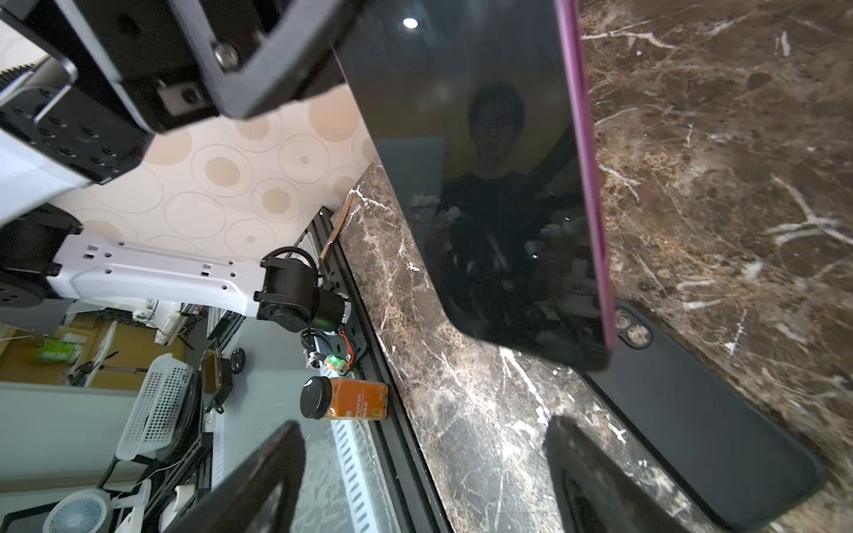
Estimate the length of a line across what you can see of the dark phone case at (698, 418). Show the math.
Actual span: about 7.4 cm
Opposite edges: (660, 466), (727, 384)
Span in the image = sqrt((727 - 660)^2 + (466 - 384)^2) = 106 px
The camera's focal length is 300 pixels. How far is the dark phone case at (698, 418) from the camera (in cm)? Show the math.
Distance from the camera = focal length * actual span / span in the image = 300 * 7.4 / 106 = 20.9 cm
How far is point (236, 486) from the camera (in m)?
0.07
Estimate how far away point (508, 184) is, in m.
0.08
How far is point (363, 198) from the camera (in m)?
0.63
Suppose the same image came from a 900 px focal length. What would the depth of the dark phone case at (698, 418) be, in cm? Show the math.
Distance from the camera = focal length * actual span / span in the image = 900 * 7.4 / 106 = 62.8 cm
